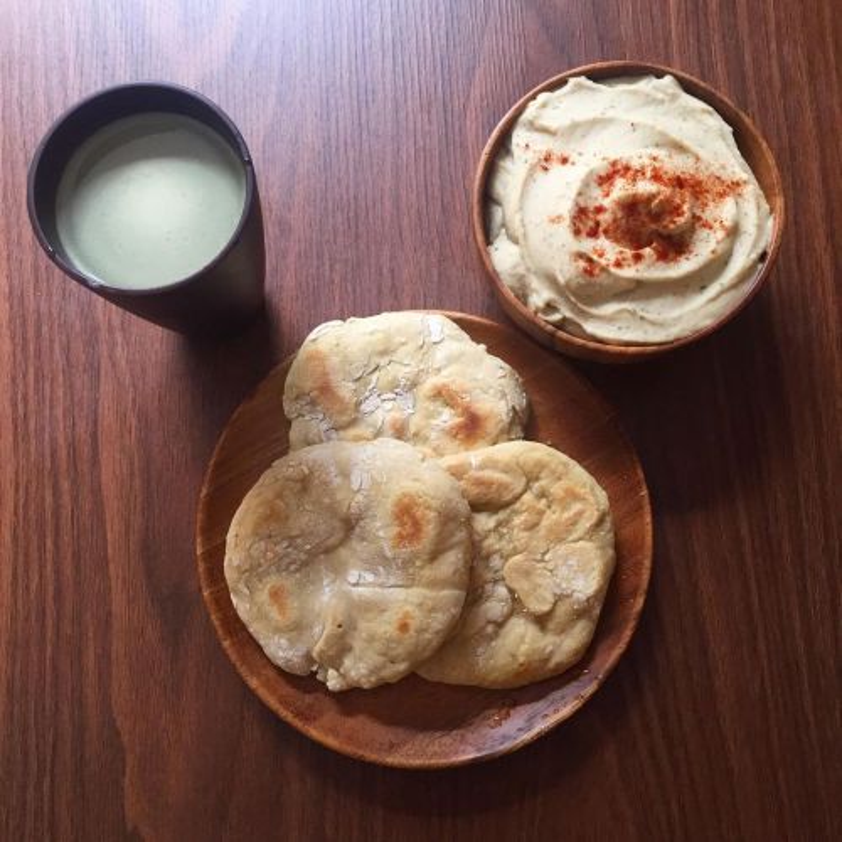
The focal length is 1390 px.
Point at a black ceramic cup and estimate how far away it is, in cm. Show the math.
Location: (192, 292)
Opposite edges: (74, 106), (243, 325)
Size in the image = √((243 - 74)² + (325 - 106)²) = 277 px
Physical size ≈ 11.1 cm
Depth = focal length × physical size / size in the image = 1390 × 11.1 / 277 = 55.7 cm
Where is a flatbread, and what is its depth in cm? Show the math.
Location: (351, 561)
Opposite edges: (273, 660), (428, 460)
Size in the image = √((428 - 273)² + (660 - 460)²) = 253 px
Physical size ≈ 10.6 cm
Depth = focal length × physical size / size in the image = 1390 × 10.6 / 253 = 58.2 cm
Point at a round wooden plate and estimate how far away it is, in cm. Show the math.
Location: (420, 701)
Opposite edges: (248, 684), (642, 472)
Size in the image = √((642 - 248)² + (684 - 472)²) = 447 px
Physical size ≈ 19.5 cm
Depth = focal length × physical size / size in the image = 1390 × 19.5 / 447 = 60.6 cm
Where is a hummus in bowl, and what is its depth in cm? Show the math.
Location: (623, 211)
Opposite edges: (489, 150), (762, 271)
Size in the image = √((762 - 489)² + (271 - 150)²) = 299 px
Physical size ≈ 12.6 cm
Depth = focal length × physical size / size in the image = 1390 × 12.6 / 299 = 58.6 cm
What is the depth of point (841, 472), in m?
0.642
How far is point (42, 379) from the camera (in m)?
0.649
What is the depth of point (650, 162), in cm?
59.2
